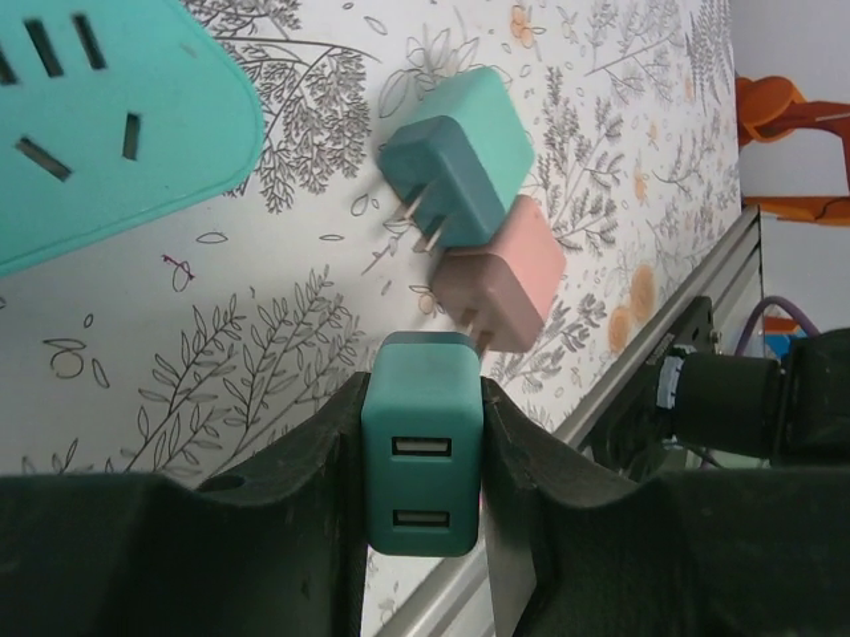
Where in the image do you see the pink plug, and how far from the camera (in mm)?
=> column 502, row 279, 175 millimetres
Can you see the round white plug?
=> no
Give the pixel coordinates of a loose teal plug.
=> column 458, row 153
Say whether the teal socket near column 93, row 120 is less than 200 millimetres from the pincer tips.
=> yes
